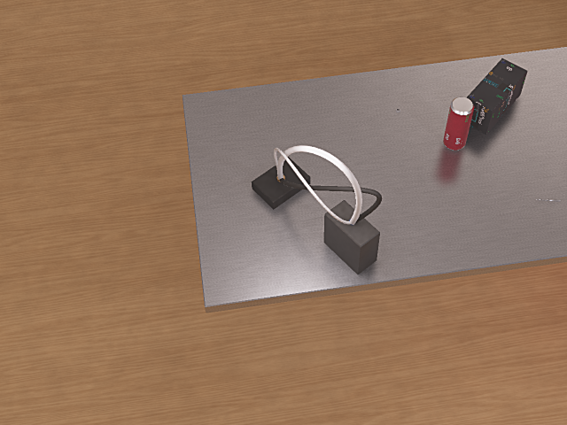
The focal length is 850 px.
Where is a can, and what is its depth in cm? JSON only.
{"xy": [458, 123], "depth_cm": 191.4}
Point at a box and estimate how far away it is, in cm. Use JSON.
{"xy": [496, 94], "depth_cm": 197.8}
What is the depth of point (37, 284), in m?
2.593
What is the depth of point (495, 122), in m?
2.033
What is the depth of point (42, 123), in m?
2.962
